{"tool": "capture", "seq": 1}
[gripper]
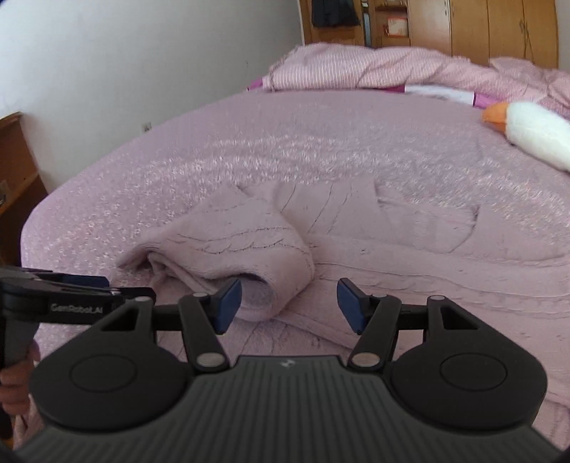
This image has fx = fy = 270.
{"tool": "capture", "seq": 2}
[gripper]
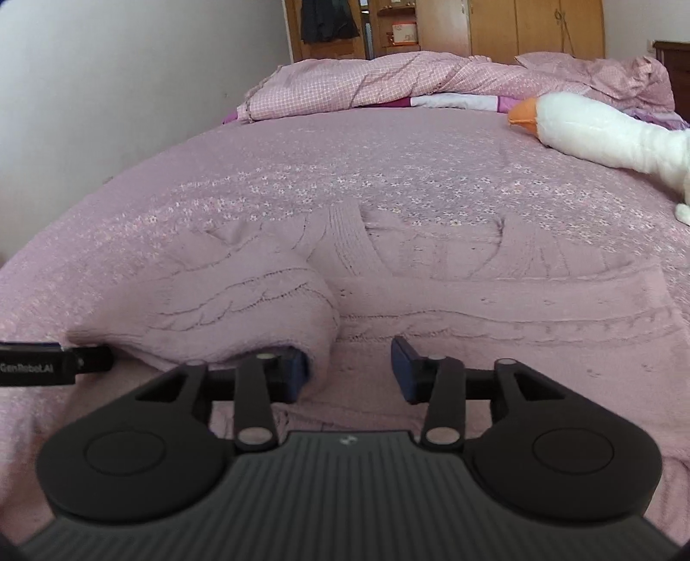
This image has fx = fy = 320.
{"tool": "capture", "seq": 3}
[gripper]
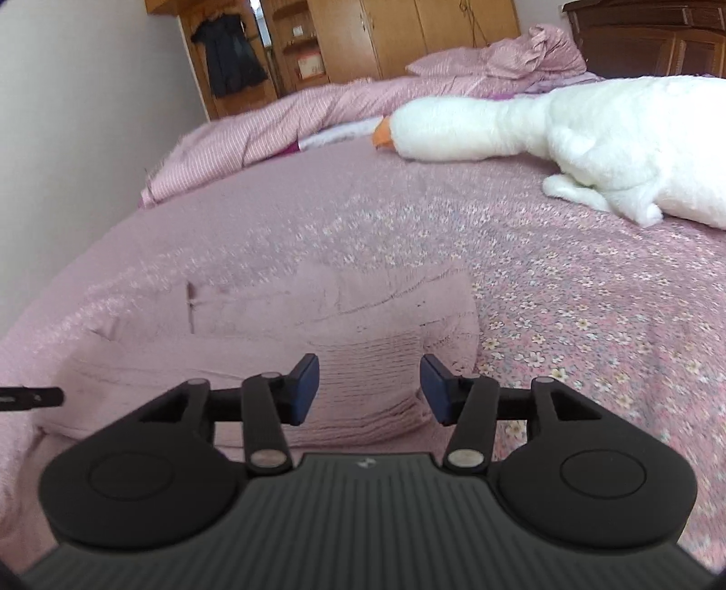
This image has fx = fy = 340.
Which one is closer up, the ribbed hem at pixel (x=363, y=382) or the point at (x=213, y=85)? the ribbed hem at pixel (x=363, y=382)
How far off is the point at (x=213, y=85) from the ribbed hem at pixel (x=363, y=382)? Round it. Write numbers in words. three hundred forty-two centimetres
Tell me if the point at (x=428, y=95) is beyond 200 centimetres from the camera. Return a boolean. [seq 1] false
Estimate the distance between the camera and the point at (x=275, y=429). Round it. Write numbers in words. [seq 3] seven centimetres
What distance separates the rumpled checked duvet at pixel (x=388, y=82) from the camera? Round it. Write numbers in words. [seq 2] ninety-two centimetres
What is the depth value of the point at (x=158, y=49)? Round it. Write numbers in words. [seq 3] two hundred nineteen centimetres
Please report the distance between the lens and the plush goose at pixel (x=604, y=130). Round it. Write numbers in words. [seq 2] thirty-eight centimetres
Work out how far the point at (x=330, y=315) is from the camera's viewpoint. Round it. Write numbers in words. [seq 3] twenty-eight centimetres
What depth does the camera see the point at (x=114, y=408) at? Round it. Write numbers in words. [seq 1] three centimetres
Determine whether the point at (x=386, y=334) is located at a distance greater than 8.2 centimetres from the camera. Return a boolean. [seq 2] true
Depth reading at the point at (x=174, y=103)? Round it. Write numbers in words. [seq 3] two hundred fifty-three centimetres
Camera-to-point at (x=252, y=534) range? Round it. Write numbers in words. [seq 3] four centimetres
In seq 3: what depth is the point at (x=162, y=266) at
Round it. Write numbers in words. forty-eight centimetres
